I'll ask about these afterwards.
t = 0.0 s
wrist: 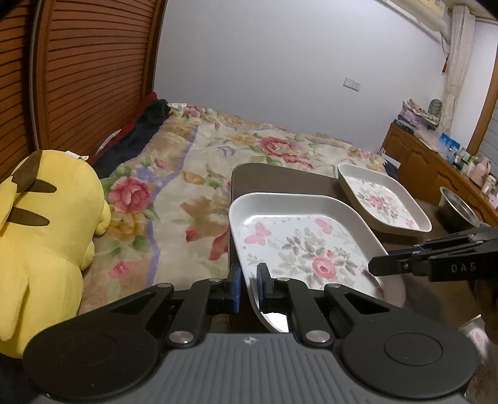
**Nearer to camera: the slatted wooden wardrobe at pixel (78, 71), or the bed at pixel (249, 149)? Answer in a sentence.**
Of the bed at pixel (249, 149) and the slatted wooden wardrobe at pixel (78, 71), the one nearer the lens is the slatted wooden wardrobe.

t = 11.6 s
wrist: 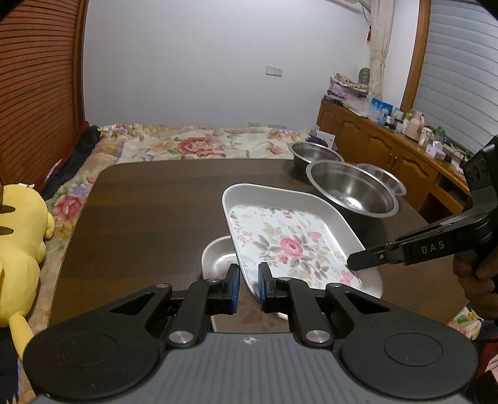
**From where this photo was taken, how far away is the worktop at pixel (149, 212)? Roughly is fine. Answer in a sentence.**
In camera coordinates, the worktop at pixel (149, 212) has a depth of 32 cm.

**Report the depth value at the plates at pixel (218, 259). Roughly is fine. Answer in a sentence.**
The plates at pixel (218, 259) have a depth from the camera of 24 cm.

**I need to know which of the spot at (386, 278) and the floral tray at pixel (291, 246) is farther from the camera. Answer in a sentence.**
Comparing the floral tray at pixel (291, 246) and the spot at (386, 278), the more distant object is the spot at (386, 278).

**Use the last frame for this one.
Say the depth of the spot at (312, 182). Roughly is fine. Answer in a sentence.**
In camera coordinates, the spot at (312, 182) has a depth of 35 cm.

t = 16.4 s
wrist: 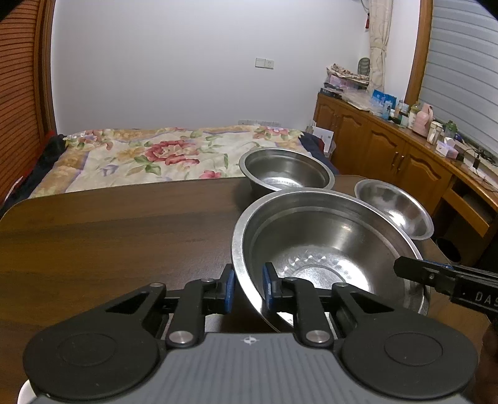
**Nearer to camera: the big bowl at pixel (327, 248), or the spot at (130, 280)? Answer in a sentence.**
Of the two, the big bowl at pixel (327, 248) and the spot at (130, 280), the one nearest the camera is the spot at (130, 280).

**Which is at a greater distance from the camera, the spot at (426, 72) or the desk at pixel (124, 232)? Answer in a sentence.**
Of the spot at (426, 72) and the desk at pixel (124, 232), the one farther from the camera is the spot at (426, 72).

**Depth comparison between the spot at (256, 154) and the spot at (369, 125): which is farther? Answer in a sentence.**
For the spot at (256, 154) versus the spot at (369, 125), the deeper object is the spot at (369, 125).

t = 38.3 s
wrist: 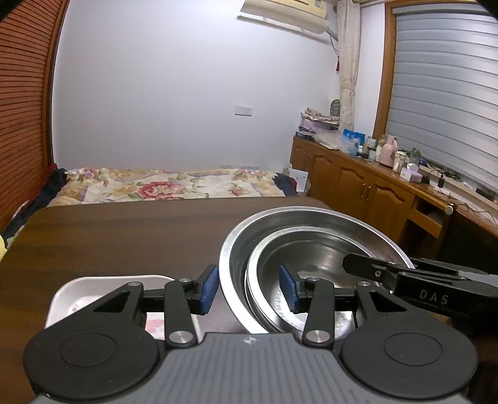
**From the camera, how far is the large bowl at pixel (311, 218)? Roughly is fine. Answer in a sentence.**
The camera sees the large bowl at pixel (311, 218) at a depth of 22 cm.

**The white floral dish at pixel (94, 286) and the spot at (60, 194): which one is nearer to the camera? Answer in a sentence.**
Weighing the white floral dish at pixel (94, 286) against the spot at (60, 194) for camera distance, the nearer is the white floral dish at pixel (94, 286).

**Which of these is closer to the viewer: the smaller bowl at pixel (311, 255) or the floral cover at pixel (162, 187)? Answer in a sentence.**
Checking the smaller bowl at pixel (311, 255) against the floral cover at pixel (162, 187), the one with less depth is the smaller bowl.

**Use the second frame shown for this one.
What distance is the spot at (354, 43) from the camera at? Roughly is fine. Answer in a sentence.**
From where the picture was taken, the spot at (354, 43) is about 181 cm away.

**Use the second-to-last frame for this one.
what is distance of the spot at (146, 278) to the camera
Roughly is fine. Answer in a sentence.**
The z-distance from the camera to the spot at (146, 278) is 20 cm.

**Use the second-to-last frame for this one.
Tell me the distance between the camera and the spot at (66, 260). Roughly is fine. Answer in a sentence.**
The spot at (66, 260) appears at a camera distance of 19 cm.

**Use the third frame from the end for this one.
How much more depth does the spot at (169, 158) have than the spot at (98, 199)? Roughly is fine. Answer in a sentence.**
The distance from the camera to the spot at (169, 158) minus the distance to the spot at (98, 199) comes out to 72 cm.

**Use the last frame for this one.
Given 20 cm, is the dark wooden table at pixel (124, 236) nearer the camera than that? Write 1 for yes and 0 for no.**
0

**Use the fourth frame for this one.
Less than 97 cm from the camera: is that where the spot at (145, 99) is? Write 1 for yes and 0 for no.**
0

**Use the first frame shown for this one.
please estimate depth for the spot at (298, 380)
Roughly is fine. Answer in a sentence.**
Seen from the camera, the spot at (298, 380) lies at a depth of 4 cm.

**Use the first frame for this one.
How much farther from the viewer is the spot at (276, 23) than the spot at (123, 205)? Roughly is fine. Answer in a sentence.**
The front-to-back separation from the spot at (123, 205) back to the spot at (276, 23) is 92 cm.

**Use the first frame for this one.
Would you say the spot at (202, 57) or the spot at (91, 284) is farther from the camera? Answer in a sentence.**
Between the spot at (202, 57) and the spot at (91, 284), the greater distance from the camera belongs to the spot at (202, 57).

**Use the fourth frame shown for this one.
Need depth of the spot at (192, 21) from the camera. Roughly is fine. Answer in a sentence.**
The picture puts the spot at (192, 21) at a depth of 152 cm.

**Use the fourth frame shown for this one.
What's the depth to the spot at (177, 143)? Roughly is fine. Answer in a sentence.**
The depth of the spot at (177, 143) is 206 cm.

